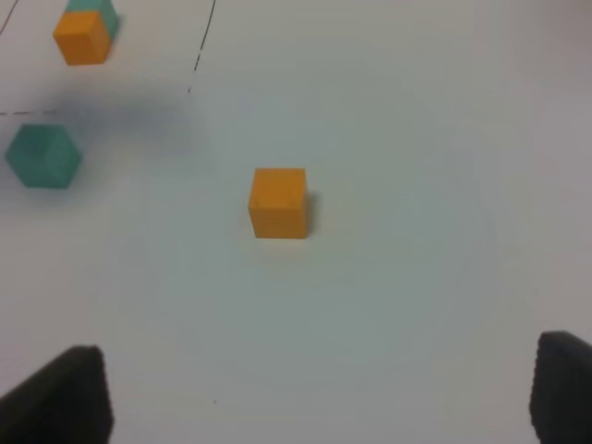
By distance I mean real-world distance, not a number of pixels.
Estimate the distance that separates pixel (261, 325) and pixel (372, 107). 0.246m
Pixel (261, 325) or pixel (372, 107), farther from camera? pixel (372, 107)
Need depth of pixel (473, 250) from the camera. 0.418m
What is the distance between pixel (354, 225) and pixel (548, 130), measured point to point? 0.196m
